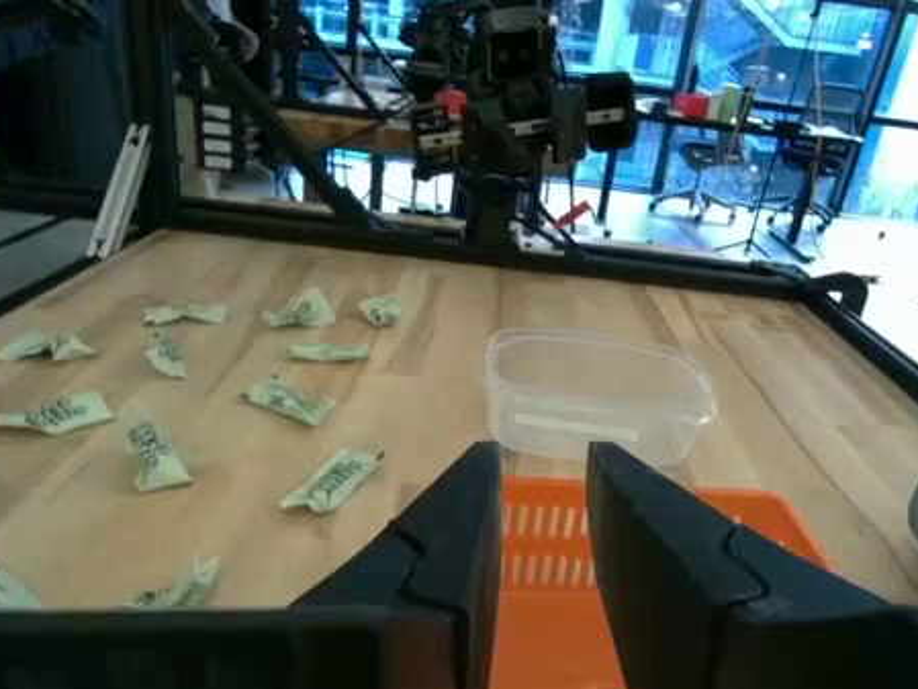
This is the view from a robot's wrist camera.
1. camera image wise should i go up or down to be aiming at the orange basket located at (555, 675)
Down.
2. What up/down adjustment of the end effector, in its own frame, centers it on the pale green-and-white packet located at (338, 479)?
Down: 128 mm.
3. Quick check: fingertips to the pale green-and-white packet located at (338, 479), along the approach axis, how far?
Around 219 mm.
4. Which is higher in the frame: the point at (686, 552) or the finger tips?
The finger tips.
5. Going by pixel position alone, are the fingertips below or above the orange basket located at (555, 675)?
Above.
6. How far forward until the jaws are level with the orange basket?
Around 107 mm.
